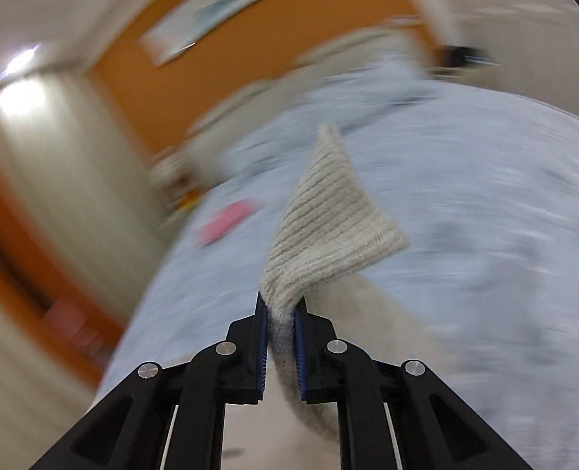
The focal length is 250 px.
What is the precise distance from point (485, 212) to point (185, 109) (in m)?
2.077

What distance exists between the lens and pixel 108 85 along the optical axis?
5.133 ft

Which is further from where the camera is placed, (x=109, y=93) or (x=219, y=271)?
(x=109, y=93)

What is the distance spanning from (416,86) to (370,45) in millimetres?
541

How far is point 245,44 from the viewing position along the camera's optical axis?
4.722ft

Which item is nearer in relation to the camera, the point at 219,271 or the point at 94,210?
the point at 219,271

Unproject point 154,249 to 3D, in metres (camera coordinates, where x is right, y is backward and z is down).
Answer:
(-1.034, -1.759, 0.111)

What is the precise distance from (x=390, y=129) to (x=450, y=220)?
553 mm

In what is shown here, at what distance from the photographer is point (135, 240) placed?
1.615 meters

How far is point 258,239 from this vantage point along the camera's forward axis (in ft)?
2.287

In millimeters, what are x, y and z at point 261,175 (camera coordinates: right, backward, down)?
(-127, -1144, -272)

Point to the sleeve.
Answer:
(332,224)

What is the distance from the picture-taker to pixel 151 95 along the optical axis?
5.477 ft

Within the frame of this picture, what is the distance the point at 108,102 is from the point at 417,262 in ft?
8.570

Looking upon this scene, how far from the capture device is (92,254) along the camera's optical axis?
1.239 metres

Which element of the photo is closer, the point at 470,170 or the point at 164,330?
the point at 470,170

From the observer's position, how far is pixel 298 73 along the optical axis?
136.3 cm

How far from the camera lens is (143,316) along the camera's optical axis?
0.715 metres
